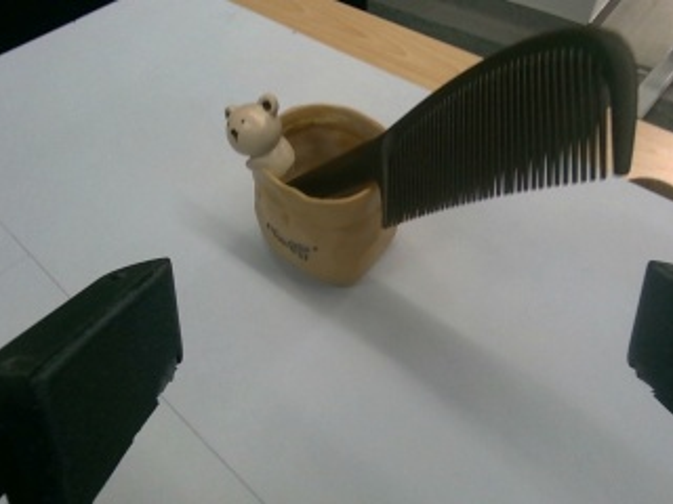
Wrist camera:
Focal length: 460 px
[INFO] camera depth of the surface at <671, 97> (cm): 125.5
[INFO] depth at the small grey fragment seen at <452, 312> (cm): Not in this picture
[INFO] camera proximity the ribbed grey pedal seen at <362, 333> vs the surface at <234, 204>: Ribbed grey pedal not found
[INFO] small tan cup pixel: <324, 225>
[INFO] the surface at <261, 219> depth from viewpoint (cm): 26.6
[INFO] closer to camera (the black comb seen at <505, 127> vs the surface at <270, 72>): black comb seen at <505, 127>
